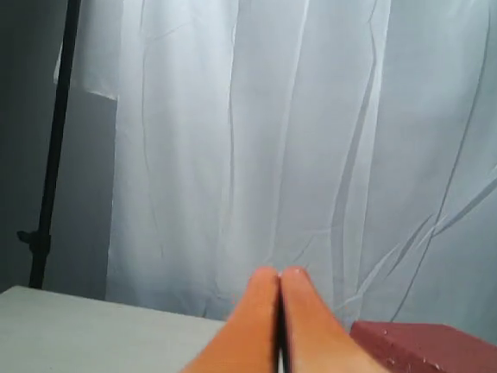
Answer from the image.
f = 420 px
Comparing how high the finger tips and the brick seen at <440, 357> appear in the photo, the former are higher.
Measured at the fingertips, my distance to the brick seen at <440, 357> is 344 mm.
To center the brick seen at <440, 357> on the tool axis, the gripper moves 153 mm right and 217 mm down.
